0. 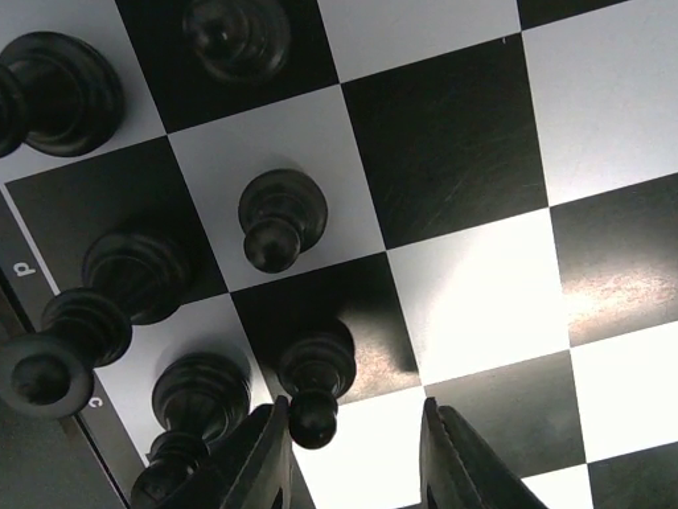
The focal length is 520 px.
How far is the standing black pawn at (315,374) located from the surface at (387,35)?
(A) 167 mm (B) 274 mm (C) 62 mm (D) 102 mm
C

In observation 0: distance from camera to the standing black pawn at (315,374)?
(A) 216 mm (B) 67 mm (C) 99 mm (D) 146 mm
C

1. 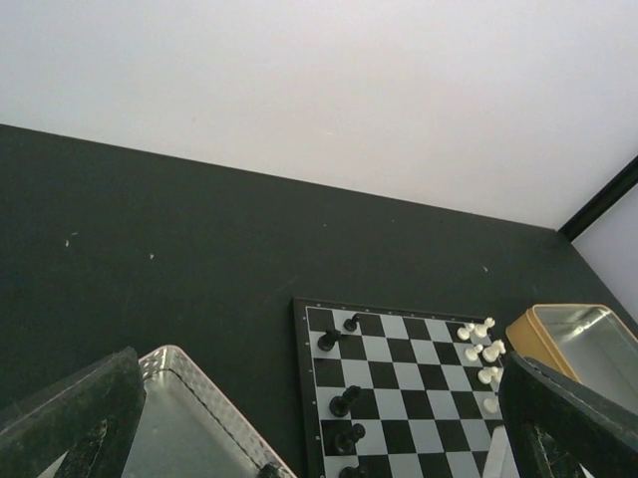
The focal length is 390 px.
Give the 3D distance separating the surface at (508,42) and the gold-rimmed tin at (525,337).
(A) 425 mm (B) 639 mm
A

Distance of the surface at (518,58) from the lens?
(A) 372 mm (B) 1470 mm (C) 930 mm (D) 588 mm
D

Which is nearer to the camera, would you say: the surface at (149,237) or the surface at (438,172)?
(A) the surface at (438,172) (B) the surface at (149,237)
B

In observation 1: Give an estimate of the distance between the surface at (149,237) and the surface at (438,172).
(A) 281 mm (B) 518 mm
B

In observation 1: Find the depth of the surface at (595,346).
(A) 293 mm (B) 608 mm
B

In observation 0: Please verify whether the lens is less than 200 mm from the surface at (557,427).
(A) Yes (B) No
A

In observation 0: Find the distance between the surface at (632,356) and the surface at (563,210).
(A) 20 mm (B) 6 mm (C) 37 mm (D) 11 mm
C

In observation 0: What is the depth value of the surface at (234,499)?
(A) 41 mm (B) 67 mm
B

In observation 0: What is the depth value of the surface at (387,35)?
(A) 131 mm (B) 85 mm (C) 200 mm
B

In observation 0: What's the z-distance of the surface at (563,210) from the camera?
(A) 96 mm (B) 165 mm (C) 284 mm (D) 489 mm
A

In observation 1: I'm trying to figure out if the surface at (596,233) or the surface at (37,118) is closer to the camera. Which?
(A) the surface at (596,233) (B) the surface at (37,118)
B

